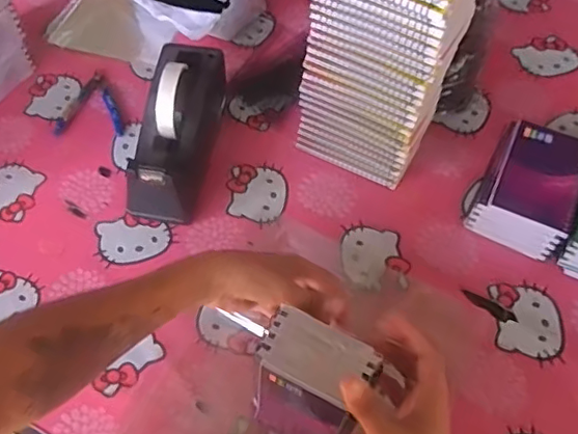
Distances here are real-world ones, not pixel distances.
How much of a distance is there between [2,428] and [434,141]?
0.586 metres

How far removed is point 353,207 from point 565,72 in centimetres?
37.4

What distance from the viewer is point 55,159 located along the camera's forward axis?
73.4 centimetres

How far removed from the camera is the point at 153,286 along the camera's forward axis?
474mm

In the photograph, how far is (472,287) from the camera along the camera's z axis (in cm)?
66.2

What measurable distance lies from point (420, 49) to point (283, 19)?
38.7cm

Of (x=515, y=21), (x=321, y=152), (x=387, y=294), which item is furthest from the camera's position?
(x=515, y=21)

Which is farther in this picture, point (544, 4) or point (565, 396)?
point (544, 4)

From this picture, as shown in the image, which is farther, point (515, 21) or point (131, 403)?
point (515, 21)

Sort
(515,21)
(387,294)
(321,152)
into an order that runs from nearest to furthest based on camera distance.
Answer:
1. (387,294)
2. (321,152)
3. (515,21)

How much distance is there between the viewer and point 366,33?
1.908ft

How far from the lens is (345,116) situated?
68.1 cm

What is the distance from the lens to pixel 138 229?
68.4cm

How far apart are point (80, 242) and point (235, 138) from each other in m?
0.235

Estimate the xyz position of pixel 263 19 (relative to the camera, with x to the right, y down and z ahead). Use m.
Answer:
(-0.044, -0.290, 0.880)

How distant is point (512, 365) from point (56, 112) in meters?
0.625

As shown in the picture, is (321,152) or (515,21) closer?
(321,152)

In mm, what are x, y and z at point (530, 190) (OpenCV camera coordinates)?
(249, -28, 661)

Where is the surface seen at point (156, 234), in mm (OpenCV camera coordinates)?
(-158, 20, 683)

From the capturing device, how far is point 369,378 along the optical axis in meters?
0.480

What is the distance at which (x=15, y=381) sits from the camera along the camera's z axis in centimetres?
38.5

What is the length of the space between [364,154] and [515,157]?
16.2cm

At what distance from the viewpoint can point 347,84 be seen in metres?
0.647
